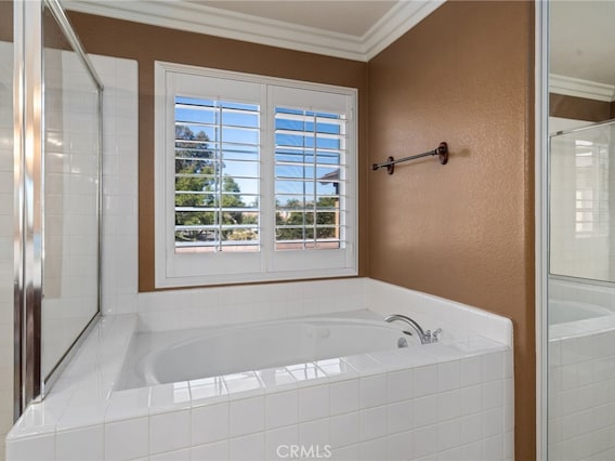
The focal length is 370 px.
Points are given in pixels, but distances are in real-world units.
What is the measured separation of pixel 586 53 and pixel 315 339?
6.64ft

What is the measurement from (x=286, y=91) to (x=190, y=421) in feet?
6.87

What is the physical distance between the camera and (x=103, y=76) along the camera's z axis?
2.19m

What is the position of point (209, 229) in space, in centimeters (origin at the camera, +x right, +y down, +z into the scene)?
(-62, 0, 236)

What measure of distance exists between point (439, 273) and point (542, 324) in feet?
1.93

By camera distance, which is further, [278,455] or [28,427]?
[278,455]

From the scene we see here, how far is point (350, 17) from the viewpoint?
2346 mm

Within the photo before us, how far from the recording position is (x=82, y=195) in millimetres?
1852

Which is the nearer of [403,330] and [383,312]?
[403,330]

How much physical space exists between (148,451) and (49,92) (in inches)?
49.8

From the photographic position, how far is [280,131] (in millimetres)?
2526

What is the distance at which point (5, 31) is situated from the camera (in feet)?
5.31

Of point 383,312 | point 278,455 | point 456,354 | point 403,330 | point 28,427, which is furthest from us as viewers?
point 383,312

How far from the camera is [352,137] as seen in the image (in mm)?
2732

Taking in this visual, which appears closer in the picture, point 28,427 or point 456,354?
point 28,427

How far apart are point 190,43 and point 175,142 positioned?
24.9 inches

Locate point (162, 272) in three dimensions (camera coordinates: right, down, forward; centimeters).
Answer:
(-89, 26, 231)

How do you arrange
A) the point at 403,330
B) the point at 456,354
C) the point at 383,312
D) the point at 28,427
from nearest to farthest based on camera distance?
the point at 28,427 → the point at 456,354 → the point at 403,330 → the point at 383,312

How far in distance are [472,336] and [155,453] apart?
1420 millimetres

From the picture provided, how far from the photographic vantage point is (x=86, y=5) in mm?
2150

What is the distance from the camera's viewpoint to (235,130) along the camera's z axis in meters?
2.42

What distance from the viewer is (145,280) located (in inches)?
90.1

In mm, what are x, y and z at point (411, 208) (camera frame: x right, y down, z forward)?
(642, -136, 2278)
